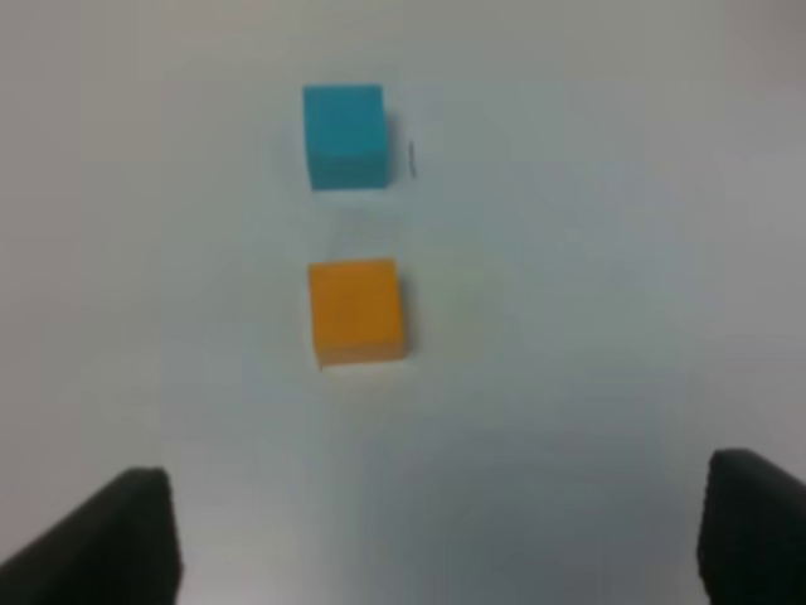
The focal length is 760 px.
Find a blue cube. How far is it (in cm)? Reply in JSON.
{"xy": [343, 134], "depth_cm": 37.1}
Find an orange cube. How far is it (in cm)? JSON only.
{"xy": [355, 311], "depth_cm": 34.0}
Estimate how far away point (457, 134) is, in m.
0.42
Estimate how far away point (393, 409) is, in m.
0.37
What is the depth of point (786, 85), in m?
0.44
